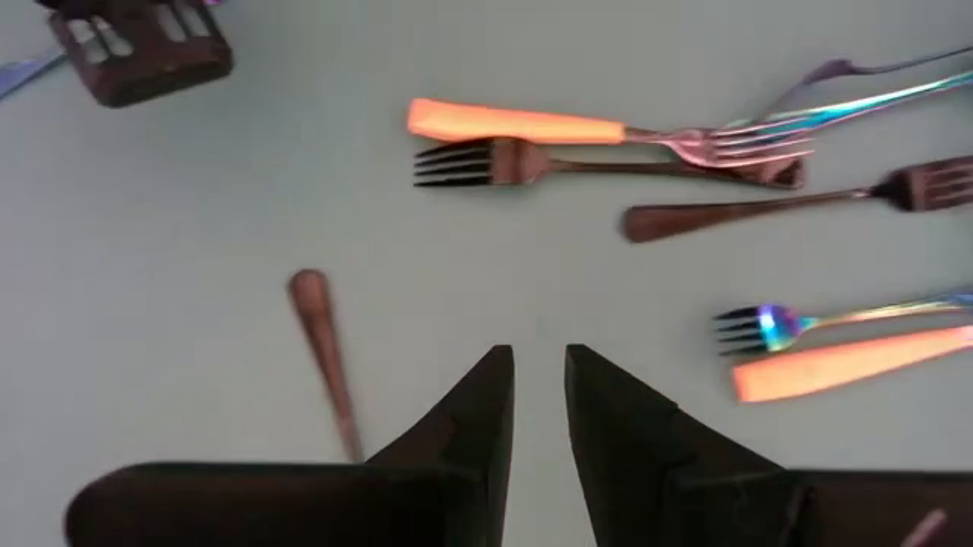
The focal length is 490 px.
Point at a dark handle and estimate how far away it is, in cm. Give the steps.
Pixel: (654, 222)
Endpoints: (622, 226), (865, 196)
Size in the image = √((865 − 622)² + (226 − 196)²) = 245 px
Actual size ≈ 13.1 cm
Distance from the camera = focal length × actual size ÷ size in the image = 490 × 13.1 ÷ 245 = 26.2 cm
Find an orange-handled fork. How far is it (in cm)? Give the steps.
Pixel: (738, 146)
Endpoints: (408, 122), (813, 150)
Size in the image = √((813 − 408)² + (150 − 122)²) = 406 px
Actual size ≈ 21.5 cm
Distance from the camera = focal length × actual size ÷ size in the image = 490 × 21.5 ÷ 406 = 25.9 cm
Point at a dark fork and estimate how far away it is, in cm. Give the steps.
Pixel: (502, 160)
Endpoints: (417, 161), (801, 164)
Size in the image = √((801 − 417)² + (164 − 161)²) = 384 px
Actual size ≈ 20.2 cm
Distance from the camera = focal length × actual size ÷ size in the image = 490 × 20.2 ÷ 384 = 25.8 cm
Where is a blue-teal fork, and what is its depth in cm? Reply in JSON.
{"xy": [765, 327], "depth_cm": 23.7}
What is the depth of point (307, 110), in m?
0.267
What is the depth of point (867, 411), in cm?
24.0
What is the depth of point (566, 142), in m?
0.253
